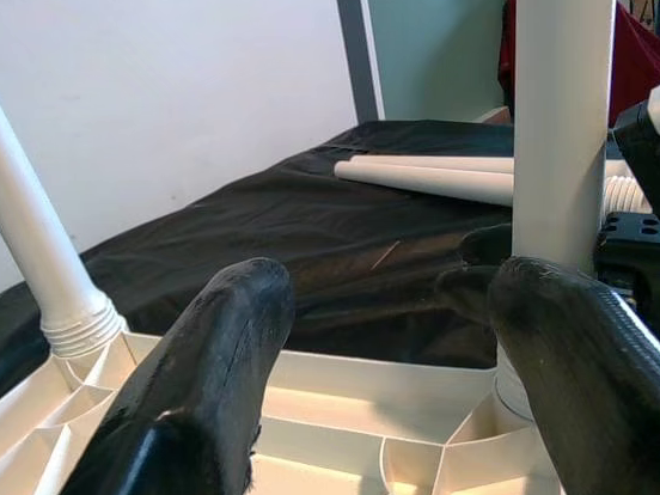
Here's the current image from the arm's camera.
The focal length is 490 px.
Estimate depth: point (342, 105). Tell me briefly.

The scene depth at point (342, 105) is 89.6 cm.

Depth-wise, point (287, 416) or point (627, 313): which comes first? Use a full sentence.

In the depth comparison of point (287, 416) and point (627, 313), the closer one is point (627, 313).

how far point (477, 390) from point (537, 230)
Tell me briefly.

The distance separating point (477, 390) and point (537, 230) is roughly 8.7 cm.

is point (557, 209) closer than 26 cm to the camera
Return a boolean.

True

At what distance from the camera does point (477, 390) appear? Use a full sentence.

In this image, the depth of point (477, 390) is roughly 24.2 cm.

